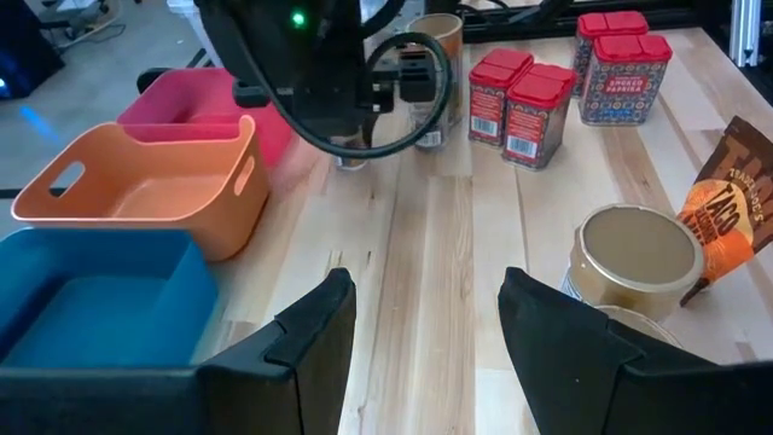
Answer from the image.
lateral correction for the red pack near x=503, y=65: right
lateral correction for the orange tray near x=189, y=185: left
lateral correction for the dark-tan packet near x=726, y=213: right
Fingers up or down in cam image for the red pack near x=503, y=65: up
the red pack near x=503, y=65 along-axis distance ahead of gripper: 33 centimetres
